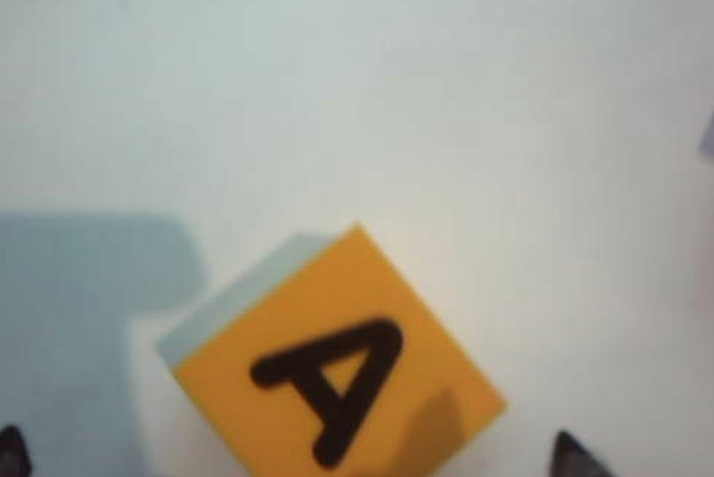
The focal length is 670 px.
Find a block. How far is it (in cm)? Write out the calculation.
Pixel: (336, 403)
Endpoints: (242, 461), (432, 313)
Size in pixels = sqrt((432 - 242)**2 + (461 - 313)**2) = 241 px
Actual size ~ 4.8 cm
Depth = focal length * actual size / size in pixels = 670 * 4.8 / 241 = 13.3 cm
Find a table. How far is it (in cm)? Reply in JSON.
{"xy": [457, 49], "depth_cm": 20.4}
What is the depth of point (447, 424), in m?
0.138
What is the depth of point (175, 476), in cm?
18.1
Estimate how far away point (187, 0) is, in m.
0.201
